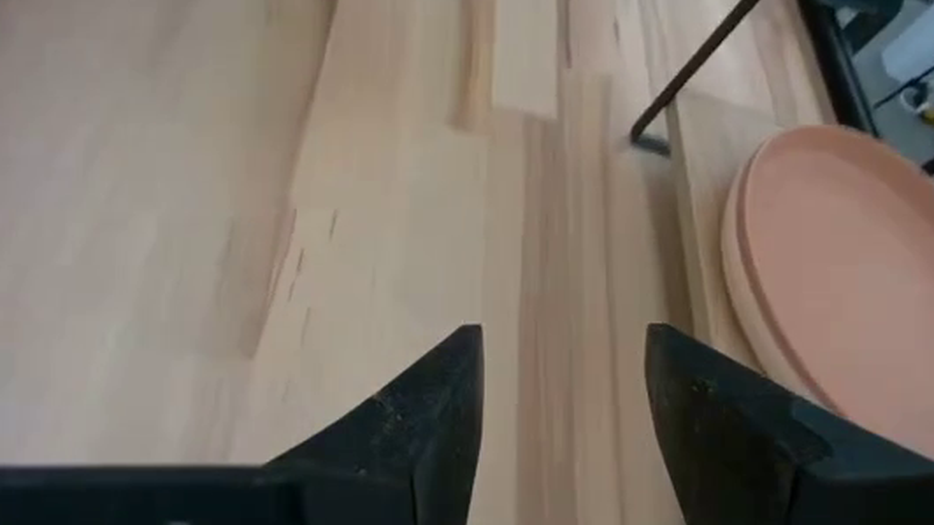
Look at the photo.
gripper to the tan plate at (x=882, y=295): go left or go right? Right
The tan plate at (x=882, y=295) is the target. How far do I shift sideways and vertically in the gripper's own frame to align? Right 182 mm, down 77 mm
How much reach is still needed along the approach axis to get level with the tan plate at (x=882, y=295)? 182 mm
